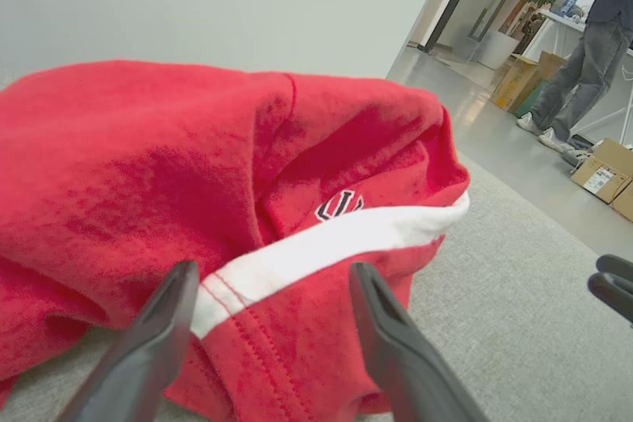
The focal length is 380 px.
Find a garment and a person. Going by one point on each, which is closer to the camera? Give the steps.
Garment: pixel (114, 196), depth ~ 8.8 cm
Person: pixel (593, 56), depth ~ 219.4 cm
Depths: 8.8 < 219.4
Closer to the camera: garment
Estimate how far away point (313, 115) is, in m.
0.109
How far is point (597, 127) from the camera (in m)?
2.671
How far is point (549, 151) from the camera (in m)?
2.328
